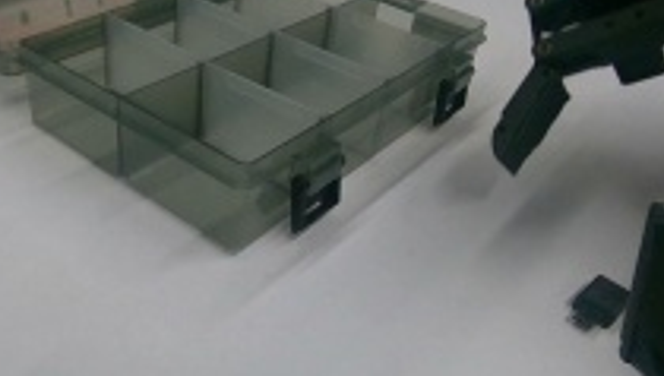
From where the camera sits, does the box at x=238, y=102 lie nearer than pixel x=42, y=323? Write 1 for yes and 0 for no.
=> 0
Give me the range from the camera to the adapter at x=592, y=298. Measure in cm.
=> 26.2
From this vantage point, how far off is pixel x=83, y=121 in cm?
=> 27.6
